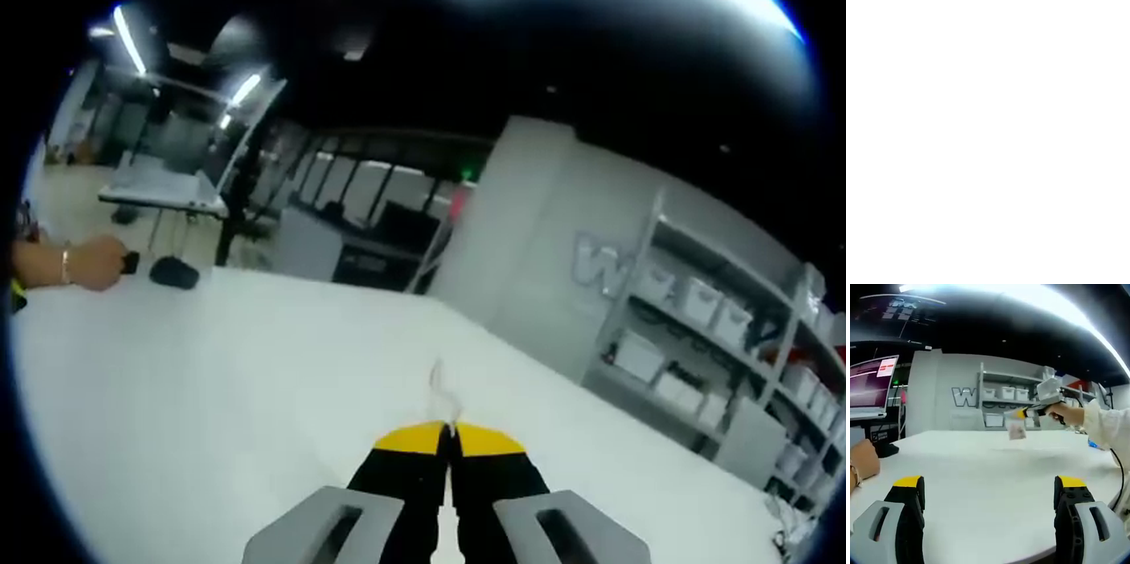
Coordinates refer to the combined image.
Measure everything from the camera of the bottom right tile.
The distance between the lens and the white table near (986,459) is 0.368 m.
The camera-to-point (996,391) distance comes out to 2.700 m.
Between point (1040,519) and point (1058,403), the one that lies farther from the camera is point (1058,403).
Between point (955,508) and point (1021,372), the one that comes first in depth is point (955,508).
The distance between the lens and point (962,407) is 2.909 m.
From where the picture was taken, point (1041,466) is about 0.298 m away.
